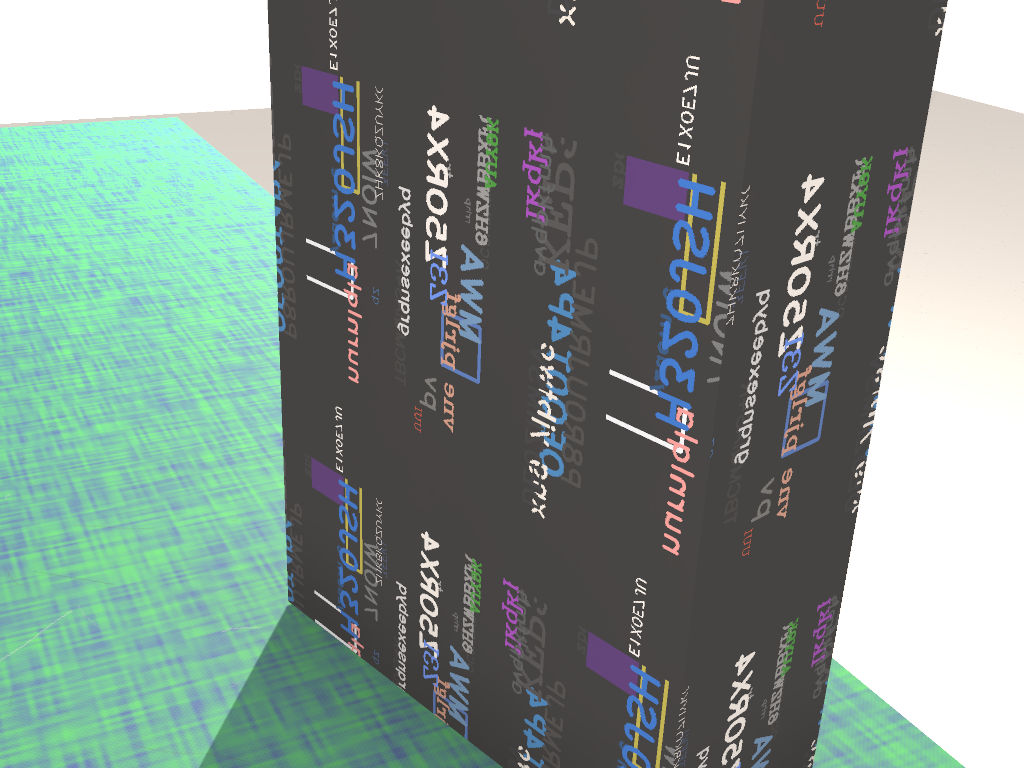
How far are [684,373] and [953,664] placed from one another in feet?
5.389

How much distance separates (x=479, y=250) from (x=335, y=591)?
0.131m

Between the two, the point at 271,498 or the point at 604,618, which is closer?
the point at 604,618

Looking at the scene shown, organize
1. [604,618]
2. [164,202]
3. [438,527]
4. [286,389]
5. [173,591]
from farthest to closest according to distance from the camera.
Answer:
[164,202], [173,591], [286,389], [438,527], [604,618]

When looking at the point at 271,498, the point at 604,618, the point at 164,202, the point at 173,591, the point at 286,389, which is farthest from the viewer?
the point at 164,202

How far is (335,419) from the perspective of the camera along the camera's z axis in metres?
0.339

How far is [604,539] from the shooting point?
271 mm

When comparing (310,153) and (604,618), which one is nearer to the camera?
(604,618)

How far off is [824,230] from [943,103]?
569.0 centimetres

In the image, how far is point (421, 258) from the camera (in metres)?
0.294

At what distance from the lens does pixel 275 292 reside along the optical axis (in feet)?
2.089

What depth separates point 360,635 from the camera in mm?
358

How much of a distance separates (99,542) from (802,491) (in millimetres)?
245

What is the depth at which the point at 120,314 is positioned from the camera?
0.600 meters

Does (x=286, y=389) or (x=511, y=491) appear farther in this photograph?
(x=286, y=389)

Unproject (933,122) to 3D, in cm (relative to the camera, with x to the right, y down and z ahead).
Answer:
(171.1, -106.2, 511.3)

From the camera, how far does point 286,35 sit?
311 mm

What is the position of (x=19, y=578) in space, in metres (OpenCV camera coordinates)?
(-0.153, 0.061, 0.392)

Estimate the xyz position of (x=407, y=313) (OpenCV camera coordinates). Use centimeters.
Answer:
(-2.5, -1.7, 30.3)

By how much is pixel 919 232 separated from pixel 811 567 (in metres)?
3.578

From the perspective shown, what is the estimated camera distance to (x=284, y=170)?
327mm

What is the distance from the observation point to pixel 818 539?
0.285 meters

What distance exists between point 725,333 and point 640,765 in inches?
4.20
